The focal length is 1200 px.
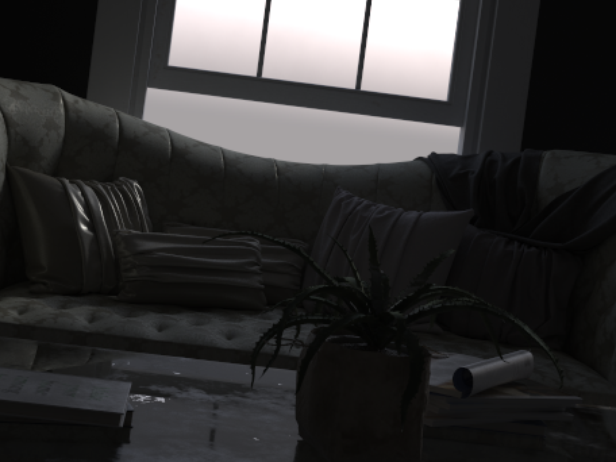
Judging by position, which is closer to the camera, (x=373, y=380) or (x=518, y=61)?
(x=373, y=380)

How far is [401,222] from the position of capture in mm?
4217

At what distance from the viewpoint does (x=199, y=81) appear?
16.5ft

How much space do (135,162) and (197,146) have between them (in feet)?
0.90

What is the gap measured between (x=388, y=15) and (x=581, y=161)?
1163 mm

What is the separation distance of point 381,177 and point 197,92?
3.13 ft

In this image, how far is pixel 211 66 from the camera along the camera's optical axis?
16.6 ft

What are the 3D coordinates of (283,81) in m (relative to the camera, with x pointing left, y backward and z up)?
(0.11, -5.07, 0.64)

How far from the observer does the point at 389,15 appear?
5112mm

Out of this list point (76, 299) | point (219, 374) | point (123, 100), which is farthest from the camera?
point (123, 100)

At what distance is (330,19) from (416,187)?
97 cm

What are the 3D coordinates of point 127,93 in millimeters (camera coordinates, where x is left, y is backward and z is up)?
(751, -4934, 570)

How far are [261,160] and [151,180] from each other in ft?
1.51

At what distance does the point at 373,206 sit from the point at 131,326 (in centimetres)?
115

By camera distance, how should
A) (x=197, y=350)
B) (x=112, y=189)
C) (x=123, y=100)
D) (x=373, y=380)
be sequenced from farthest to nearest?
(x=123, y=100)
(x=112, y=189)
(x=197, y=350)
(x=373, y=380)

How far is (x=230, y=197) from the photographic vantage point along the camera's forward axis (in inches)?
176

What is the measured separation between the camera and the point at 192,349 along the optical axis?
11.6 ft

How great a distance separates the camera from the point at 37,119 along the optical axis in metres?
4.18

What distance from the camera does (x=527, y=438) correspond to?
90.3 inches

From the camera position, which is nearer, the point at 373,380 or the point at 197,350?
the point at 373,380

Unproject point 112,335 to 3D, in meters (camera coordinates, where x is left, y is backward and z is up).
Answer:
(0.57, -3.53, -0.31)

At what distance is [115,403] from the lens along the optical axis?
6.27ft

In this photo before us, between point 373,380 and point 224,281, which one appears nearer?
point 373,380
